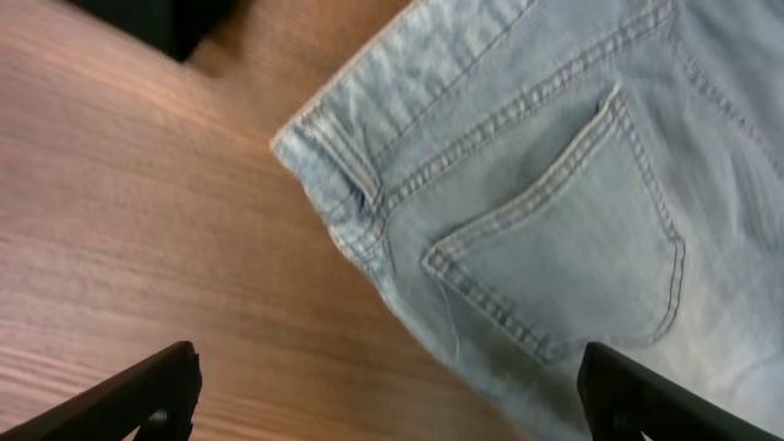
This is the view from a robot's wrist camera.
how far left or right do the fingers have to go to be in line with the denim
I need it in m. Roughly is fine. right: 0.07 m
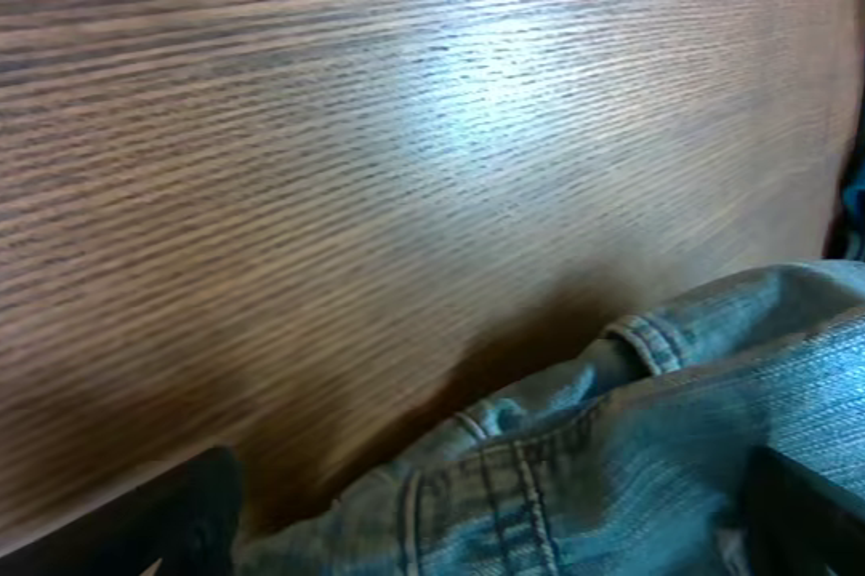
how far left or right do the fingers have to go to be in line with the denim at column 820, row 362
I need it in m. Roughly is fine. right: 0.06 m
